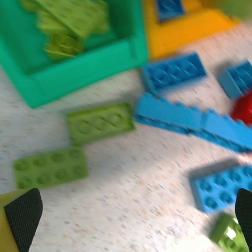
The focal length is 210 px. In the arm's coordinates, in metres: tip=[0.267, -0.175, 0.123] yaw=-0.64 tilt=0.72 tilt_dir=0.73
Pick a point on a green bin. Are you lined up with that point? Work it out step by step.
Green bin: pixel (88, 65)
Going straight down, the gripper lands at: (120, 186)
Error right in the image ≈ -0.032 m
Error up in the image ≈ 0.106 m
Image right, in the arm's axes = (cos(yaw), sin(yaw)) = (cos(-0.64), sin(-0.64)) = (0.802, -0.597)
Image up, in the arm's axes = (-sin(yaw), cos(yaw)) = (0.597, 0.802)
Move = error right × image right + error up × image up = -0.032 × (0.802, -0.597) + 0.106 × (0.597, 0.802) = (0.038, 0.104) m
New position = tip + move = (0.267, -0.175) + (0.038, 0.104) = (0.305, -0.071) m
Distance to move = √(0.038² + 0.104²) = 0.111 m
Lined up (within 0.02 m)? 0.111 ≥ 0.02, so no
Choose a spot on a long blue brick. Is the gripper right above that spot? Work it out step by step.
Long blue brick: pixel (199, 123)
Going straight down, the gripper lands at: (120, 186)
Error right in the image ≈ 0.072 m
Error up in the image ≈ 0.059 m
Image right, in the arm's axes = (cos(yaw), sin(yaw)) = (cos(-0.64), sin(-0.64)) = (0.802, -0.597)
Image up, in the arm's axes = (-sin(yaw), cos(yaw)) = (0.597, 0.802)
Move = error right × image right + error up × image up = 0.072 × (0.802, -0.597) + 0.059 × (0.597, 0.802) = (0.093, 0.004) m
New position = tip + move = (0.267, -0.175) + (0.093, 0.004) = (0.360, -0.171) m
Distance to move = √(0.093² + 0.004²) = 0.093 m
Lined up (within 0.02 m)? 0.093 ≥ 0.02, so no
